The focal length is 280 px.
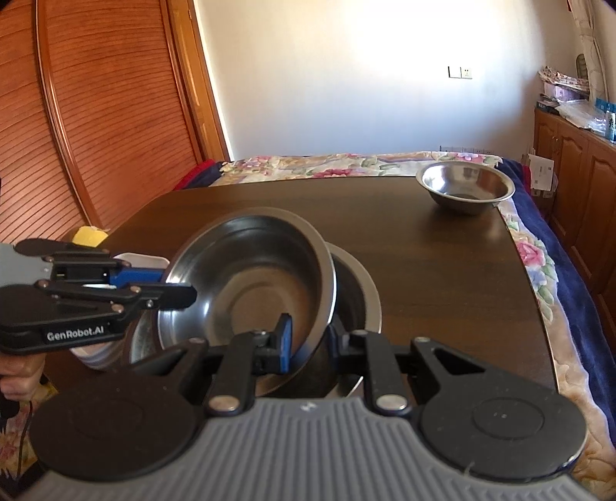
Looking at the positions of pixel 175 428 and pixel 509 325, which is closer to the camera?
pixel 175 428

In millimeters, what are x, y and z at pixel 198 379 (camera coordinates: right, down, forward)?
(-33, 37, 72)

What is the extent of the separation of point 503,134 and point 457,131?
35.7 centimetres

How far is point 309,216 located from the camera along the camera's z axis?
353 mm

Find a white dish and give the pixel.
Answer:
(143, 260)

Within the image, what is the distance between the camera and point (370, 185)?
15.53 inches

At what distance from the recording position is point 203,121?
75.85 inches

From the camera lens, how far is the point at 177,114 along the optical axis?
3.675ft

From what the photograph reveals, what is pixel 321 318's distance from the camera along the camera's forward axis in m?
0.12

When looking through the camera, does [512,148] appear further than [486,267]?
Yes

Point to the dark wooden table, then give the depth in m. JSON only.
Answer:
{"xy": [424, 262], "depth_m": 0.246}

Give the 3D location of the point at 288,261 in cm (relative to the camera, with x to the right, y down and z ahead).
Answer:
(-1.4, 0.5, 16.5)

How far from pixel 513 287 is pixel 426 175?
18.3 cm

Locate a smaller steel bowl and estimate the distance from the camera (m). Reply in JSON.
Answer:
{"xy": [468, 185], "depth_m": 0.322}

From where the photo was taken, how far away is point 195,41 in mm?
1627

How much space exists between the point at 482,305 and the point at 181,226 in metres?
0.40

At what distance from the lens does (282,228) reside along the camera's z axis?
0.16m

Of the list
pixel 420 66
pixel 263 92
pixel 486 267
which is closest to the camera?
pixel 486 267

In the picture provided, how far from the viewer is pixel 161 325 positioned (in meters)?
0.15

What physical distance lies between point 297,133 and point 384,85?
2.502ft
